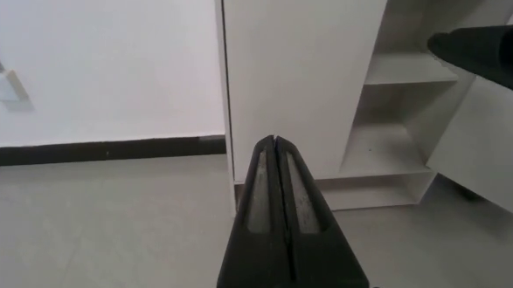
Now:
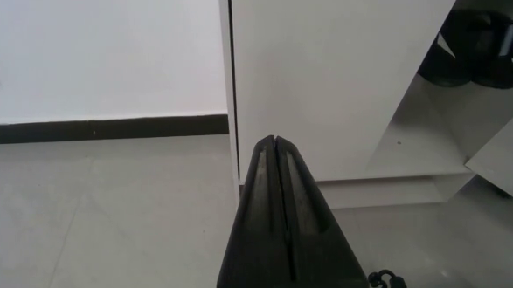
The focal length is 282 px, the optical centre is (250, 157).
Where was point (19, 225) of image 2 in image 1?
[38, 231]
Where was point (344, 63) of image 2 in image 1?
[308, 74]
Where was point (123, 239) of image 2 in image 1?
[131, 240]
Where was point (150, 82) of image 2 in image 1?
[158, 107]
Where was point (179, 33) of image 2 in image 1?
[184, 66]
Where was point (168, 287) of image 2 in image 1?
[171, 279]
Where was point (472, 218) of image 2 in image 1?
[442, 216]
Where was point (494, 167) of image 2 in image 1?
[446, 163]
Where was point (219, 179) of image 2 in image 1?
[217, 189]
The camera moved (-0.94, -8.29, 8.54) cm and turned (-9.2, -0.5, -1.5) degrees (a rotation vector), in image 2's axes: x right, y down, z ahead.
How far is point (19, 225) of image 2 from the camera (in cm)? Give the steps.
Match in image 1: (38, 231)
Lens distortion: small
Corrected for the turn = (38, 231) rotated by (9.2, 0.5, 1.5) degrees = (46, 179)
Disparity in y = 179 − 225 = -46 px
Pixels from centre = 179 − 157 = 22 px
Depth = (focal length × move down − pixels from centre × move ahead) / disparity = (282 × (-8.29) − 22 × 8.54) / (-46) = (-2337.78 − 187.88) / (-46) = -2525.66 / (-46) = 54.9 cm
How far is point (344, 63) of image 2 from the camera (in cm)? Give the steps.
Match in image 1: (308, 74)
Lens distortion: small
Corrected for the turn = (308, 74) rotated by (9.2, 0.5, 1.5) degrees = (317, 23)
Disparity in y = 23 − 63 = -40 px
Pixels from centre = 23 − 157 = -134 px
Depth = (focal length × move down − pixels from centre × move ahead) / disparity = (282 × (-8.29) − (-134) × 8.54) / (-40) = (-2337.78 − (-1144.36)) / (-40) = -1193.42 / (-40) = 29.8 cm
